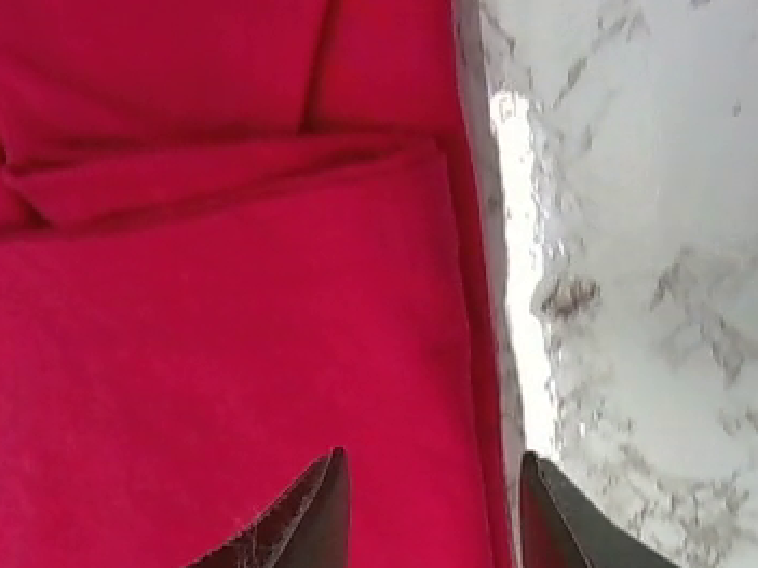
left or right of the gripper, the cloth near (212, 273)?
Left
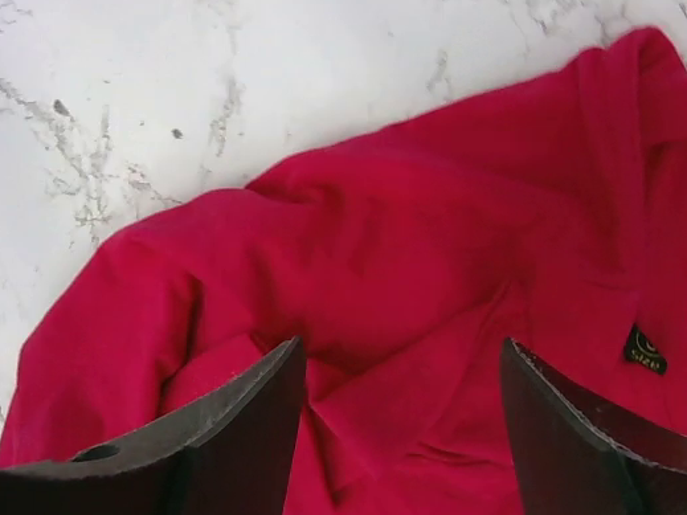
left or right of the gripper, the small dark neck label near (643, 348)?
Right
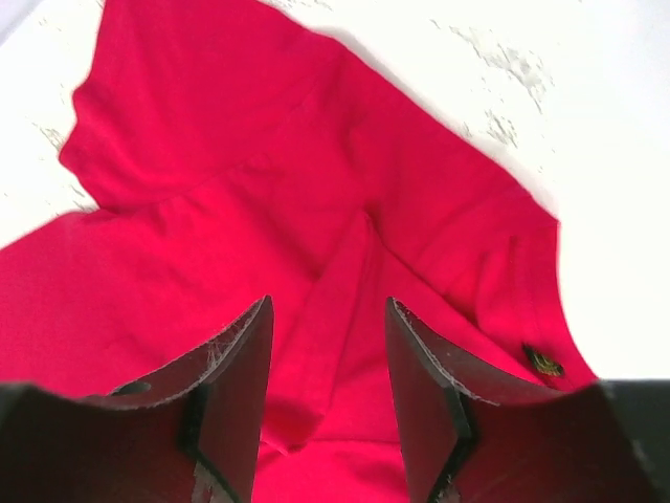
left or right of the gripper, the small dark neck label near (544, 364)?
Right
